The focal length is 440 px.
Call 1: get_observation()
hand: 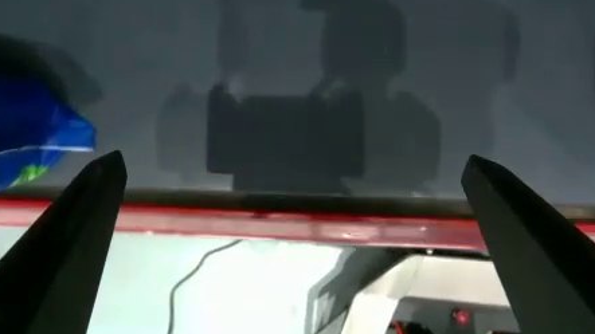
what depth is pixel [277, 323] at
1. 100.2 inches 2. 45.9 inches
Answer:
2. 45.9 inches
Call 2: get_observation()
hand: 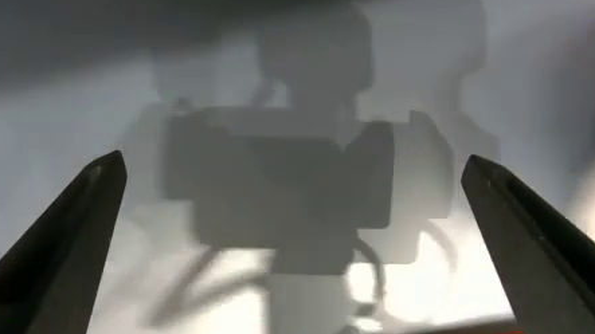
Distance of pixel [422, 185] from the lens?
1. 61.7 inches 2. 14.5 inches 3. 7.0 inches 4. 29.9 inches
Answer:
3. 7.0 inches
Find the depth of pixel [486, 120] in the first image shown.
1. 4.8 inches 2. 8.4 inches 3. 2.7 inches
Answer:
2. 8.4 inches
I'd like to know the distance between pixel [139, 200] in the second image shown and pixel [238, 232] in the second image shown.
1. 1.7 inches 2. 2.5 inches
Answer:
1. 1.7 inches
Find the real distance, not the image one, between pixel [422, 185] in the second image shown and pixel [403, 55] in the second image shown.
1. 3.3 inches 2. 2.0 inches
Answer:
2. 2.0 inches
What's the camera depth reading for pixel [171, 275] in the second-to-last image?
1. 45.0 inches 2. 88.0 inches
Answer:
1. 45.0 inches
